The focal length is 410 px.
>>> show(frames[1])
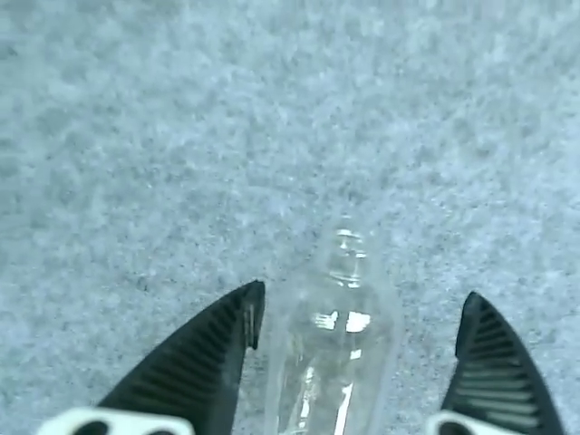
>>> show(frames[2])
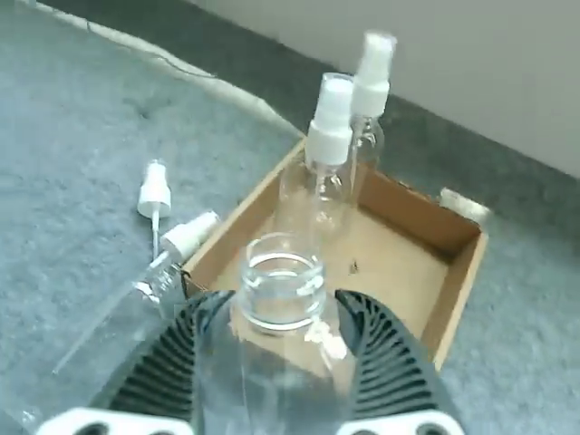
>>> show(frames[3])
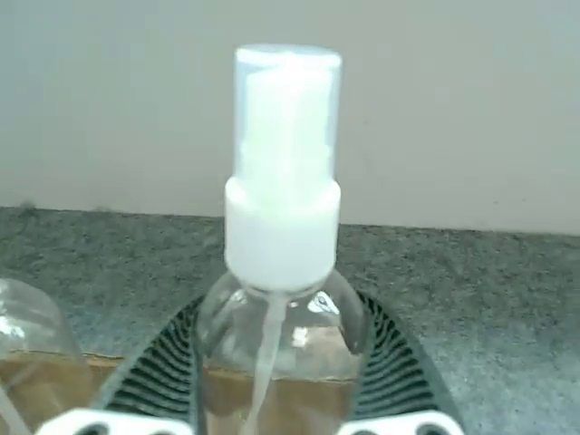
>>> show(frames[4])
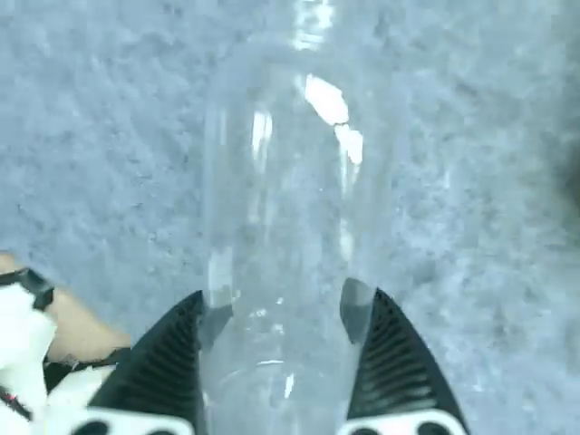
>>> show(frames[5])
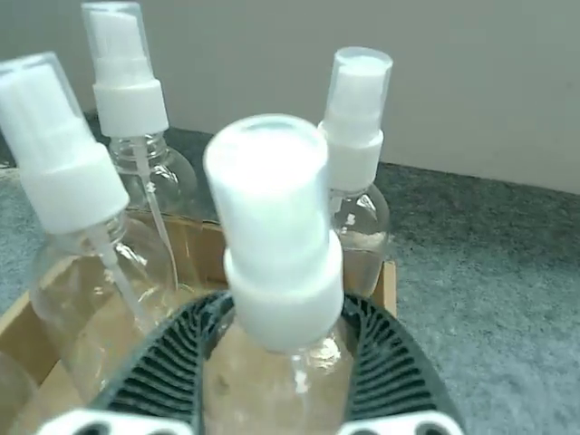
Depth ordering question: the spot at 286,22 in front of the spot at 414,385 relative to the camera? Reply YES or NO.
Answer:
NO
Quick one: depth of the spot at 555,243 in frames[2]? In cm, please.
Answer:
In camera coordinates, the spot at 555,243 in frames[2] has a depth of 35.0 cm.
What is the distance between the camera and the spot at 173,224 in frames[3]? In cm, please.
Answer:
The camera depth at the spot at 173,224 in frames[3] is 30.0 cm.
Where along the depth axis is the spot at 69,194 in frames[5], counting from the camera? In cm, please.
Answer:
The spot at 69,194 in frames[5] sits 10.3 cm from the camera.
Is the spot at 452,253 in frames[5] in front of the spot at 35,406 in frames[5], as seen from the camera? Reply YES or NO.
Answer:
NO
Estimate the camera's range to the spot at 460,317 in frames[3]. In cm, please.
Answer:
From where the picture was taken, the spot at 460,317 in frames[3] is about 22.2 cm away.
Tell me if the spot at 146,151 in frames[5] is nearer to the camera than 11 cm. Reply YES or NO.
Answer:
NO
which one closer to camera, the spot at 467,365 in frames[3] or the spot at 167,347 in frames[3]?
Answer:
Between the spot at 467,365 in frames[3] and the spot at 167,347 in frames[3], the one that comes first in depth is the spot at 167,347 in frames[3].
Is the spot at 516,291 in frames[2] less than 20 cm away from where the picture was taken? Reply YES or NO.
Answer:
NO
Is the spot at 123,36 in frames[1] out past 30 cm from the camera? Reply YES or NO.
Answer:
NO
